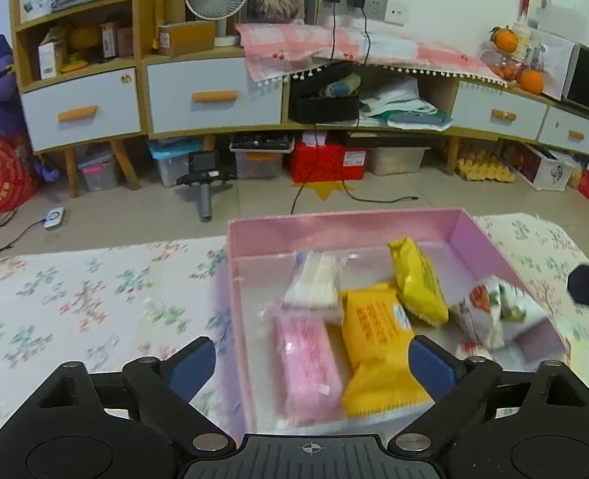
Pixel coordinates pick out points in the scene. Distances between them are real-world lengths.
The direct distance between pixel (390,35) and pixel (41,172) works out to 119.5 centimetres.
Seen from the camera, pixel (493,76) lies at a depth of 91.7 centimetres.
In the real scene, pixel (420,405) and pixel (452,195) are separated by 104.8 centimetres, point to point.
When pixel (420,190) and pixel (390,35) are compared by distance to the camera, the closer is pixel (390,35).
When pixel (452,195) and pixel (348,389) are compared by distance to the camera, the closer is pixel (348,389).
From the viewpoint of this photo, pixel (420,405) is 17.7 centimetres away.
